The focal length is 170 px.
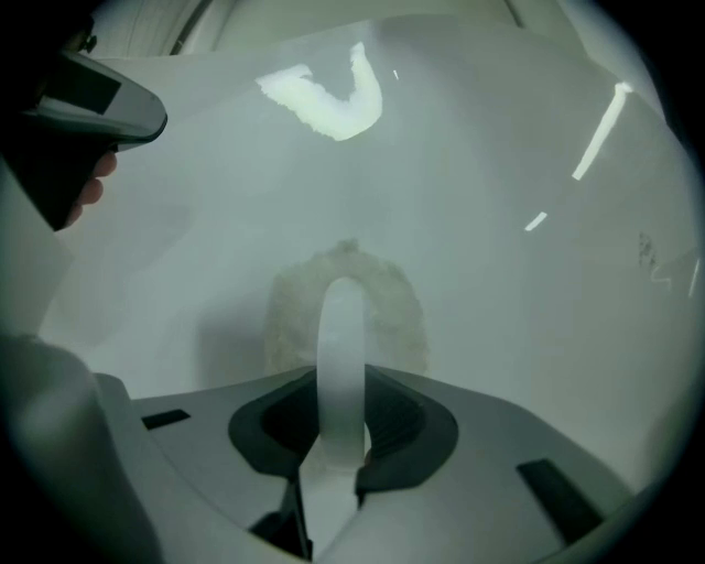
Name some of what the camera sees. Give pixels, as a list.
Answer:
- handle [342,331]

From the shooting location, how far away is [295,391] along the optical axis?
0.223ft
